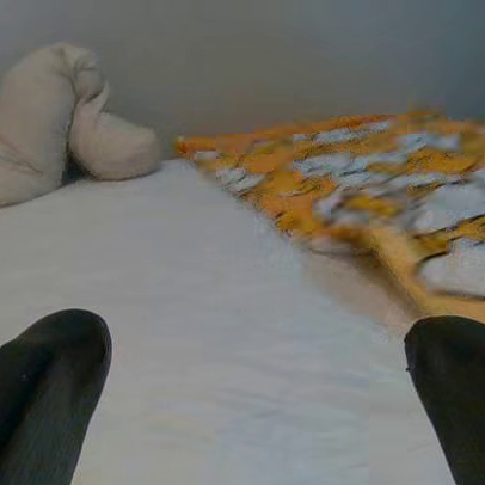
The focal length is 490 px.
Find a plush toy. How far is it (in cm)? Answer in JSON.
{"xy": [50, 112], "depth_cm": 105.0}
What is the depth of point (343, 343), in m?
0.490
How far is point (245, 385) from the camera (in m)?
0.448
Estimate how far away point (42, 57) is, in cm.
104.1
